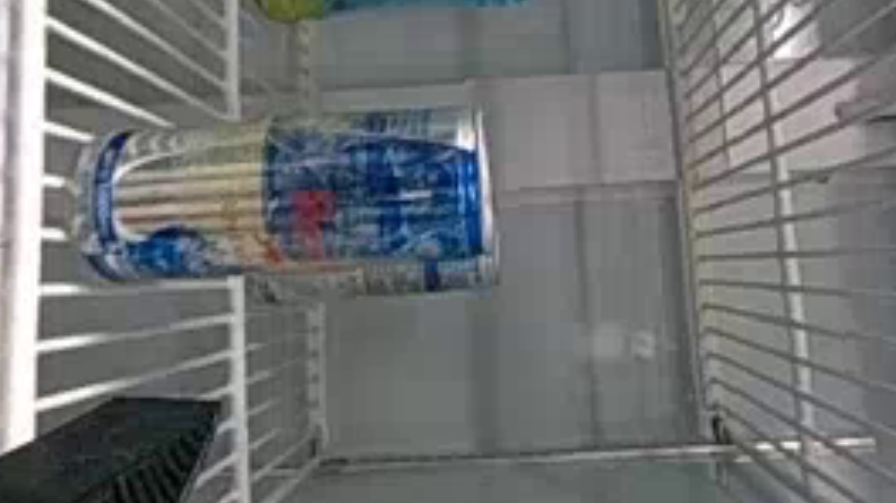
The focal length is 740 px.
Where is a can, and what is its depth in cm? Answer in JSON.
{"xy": [286, 192], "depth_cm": 22.7}
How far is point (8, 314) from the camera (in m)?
0.205
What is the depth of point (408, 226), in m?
0.228
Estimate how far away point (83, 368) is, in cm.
53.2
